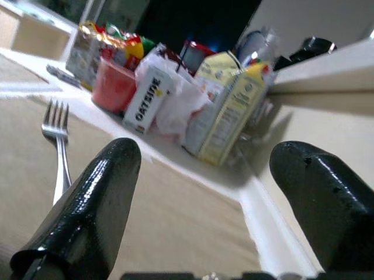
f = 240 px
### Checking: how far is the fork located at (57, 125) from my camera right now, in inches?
10.9 inches.

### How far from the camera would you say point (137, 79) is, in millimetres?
428 millimetres.

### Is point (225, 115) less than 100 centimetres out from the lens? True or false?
True.

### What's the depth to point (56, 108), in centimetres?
33.0 centimetres.

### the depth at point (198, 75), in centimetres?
51.0 centimetres.

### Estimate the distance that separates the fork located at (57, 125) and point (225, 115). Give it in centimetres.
28.2 centimetres.

